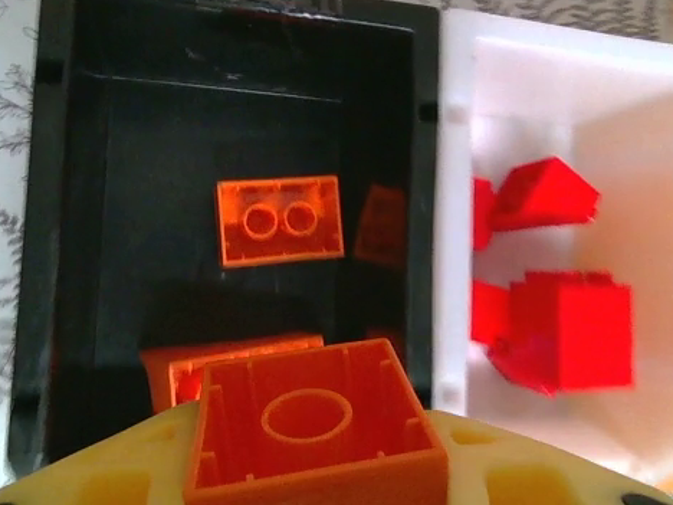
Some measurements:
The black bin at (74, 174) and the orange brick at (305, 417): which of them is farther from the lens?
The black bin is further.
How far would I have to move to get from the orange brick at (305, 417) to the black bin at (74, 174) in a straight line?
Around 110 mm.
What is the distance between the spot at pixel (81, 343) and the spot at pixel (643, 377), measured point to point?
Roughly 222 mm.
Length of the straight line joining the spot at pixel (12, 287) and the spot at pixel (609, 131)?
It's about 261 mm.
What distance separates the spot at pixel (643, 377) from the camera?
It's about 236 mm away.
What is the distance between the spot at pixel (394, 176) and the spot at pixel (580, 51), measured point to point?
Straight line: 78 mm.
